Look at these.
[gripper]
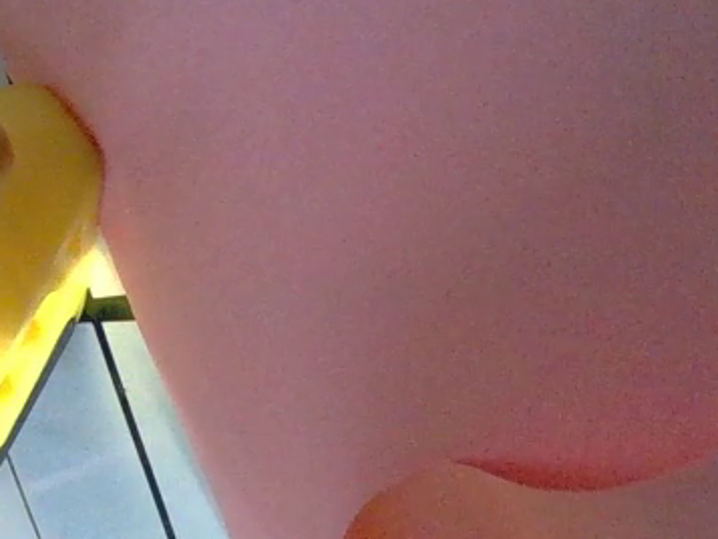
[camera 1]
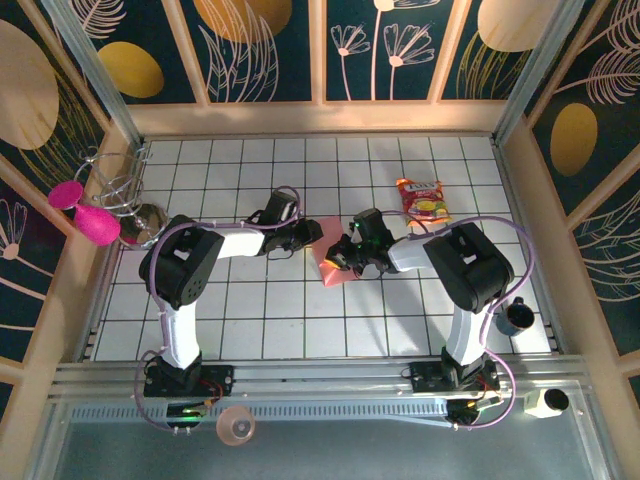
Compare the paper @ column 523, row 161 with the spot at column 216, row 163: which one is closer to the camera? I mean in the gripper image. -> The paper @ column 523, row 161.
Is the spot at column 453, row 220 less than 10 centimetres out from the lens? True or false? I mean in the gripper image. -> True.
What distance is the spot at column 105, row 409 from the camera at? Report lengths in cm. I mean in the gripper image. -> About 13.9 centimetres.
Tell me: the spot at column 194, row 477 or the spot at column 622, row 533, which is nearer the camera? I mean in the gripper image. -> The spot at column 622, row 533.
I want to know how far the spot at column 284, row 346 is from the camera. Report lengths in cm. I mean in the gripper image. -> About 8.7 centimetres.
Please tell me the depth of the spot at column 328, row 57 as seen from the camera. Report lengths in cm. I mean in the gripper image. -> About 6.9 centimetres.
